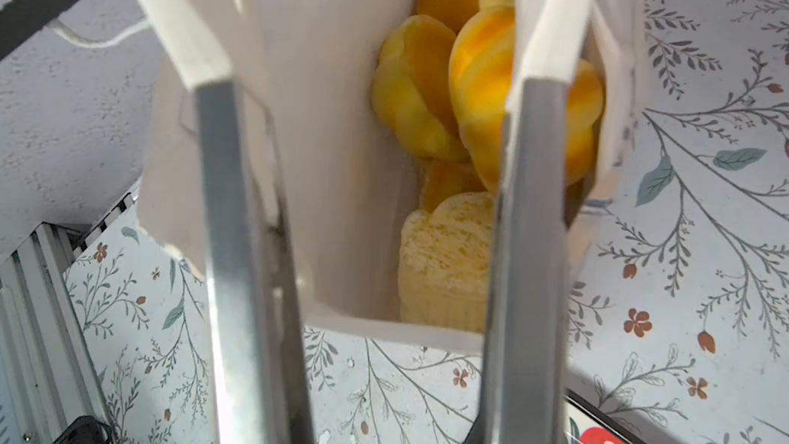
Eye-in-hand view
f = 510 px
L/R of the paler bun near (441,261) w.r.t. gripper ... right
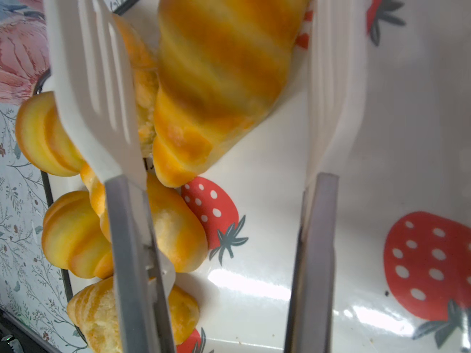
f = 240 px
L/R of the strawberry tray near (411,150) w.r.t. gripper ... right
